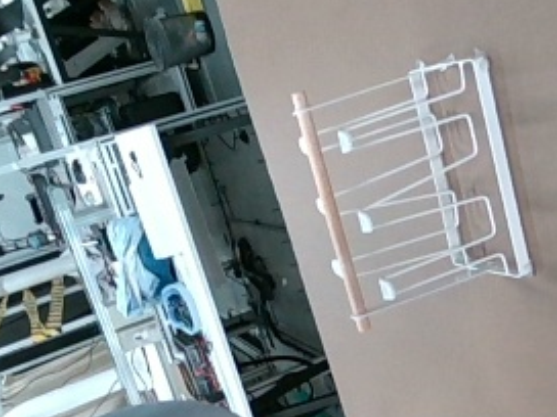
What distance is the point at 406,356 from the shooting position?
1.192 meters

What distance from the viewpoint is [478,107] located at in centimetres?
81.1

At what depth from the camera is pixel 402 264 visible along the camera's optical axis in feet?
3.449

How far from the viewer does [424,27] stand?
870mm

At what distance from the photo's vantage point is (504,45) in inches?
29.31

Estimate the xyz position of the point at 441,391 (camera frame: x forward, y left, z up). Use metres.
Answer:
(1.104, -0.234, -0.262)

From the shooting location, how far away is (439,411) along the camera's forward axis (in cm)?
113.6

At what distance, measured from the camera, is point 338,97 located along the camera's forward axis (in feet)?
3.731

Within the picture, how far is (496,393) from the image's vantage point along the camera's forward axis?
37.44 inches

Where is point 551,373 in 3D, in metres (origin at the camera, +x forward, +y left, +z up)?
(0.822, -0.295, -0.177)

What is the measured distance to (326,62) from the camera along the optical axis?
114.3 centimetres
